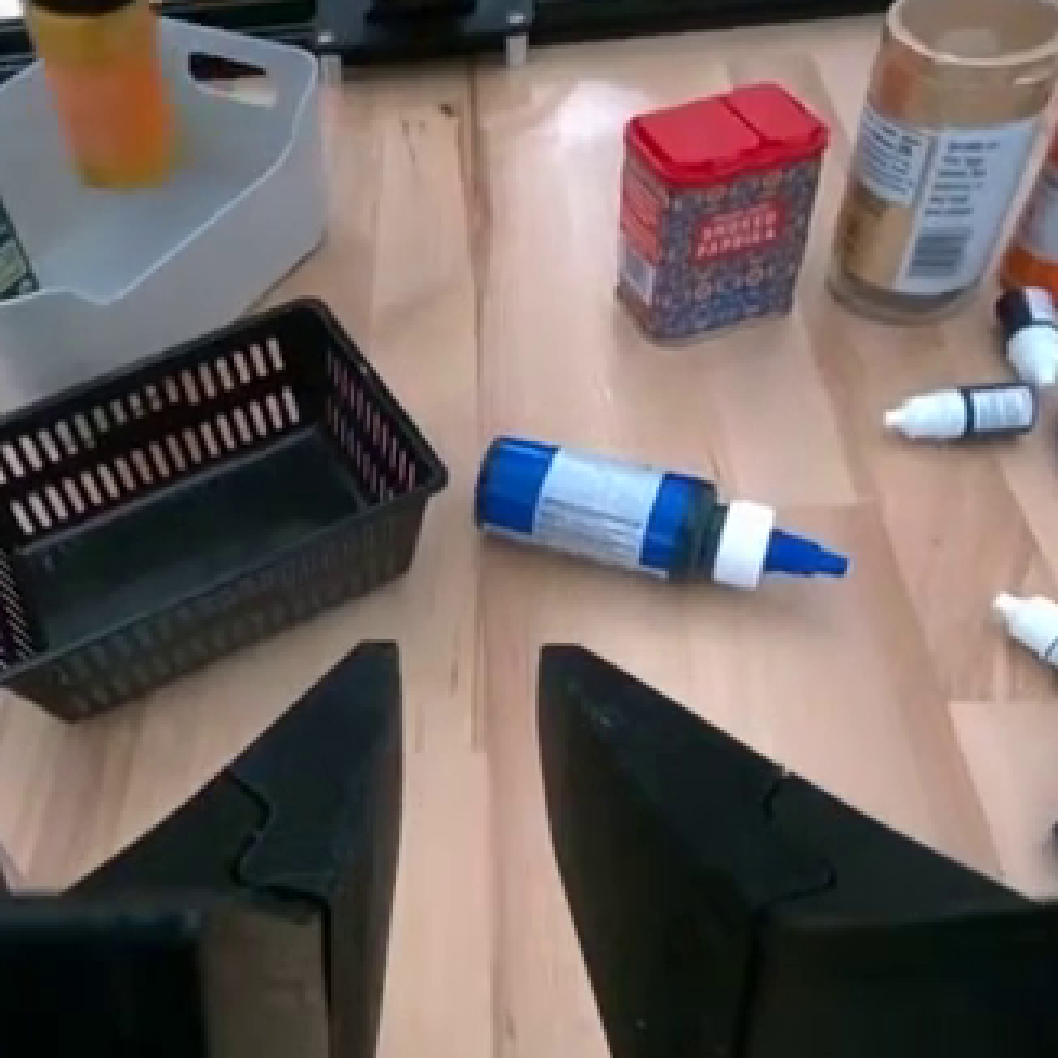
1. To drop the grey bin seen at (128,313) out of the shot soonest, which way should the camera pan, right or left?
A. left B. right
B
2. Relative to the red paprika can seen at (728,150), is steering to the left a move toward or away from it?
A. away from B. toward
A
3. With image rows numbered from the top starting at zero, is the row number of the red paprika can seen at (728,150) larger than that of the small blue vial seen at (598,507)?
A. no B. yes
A
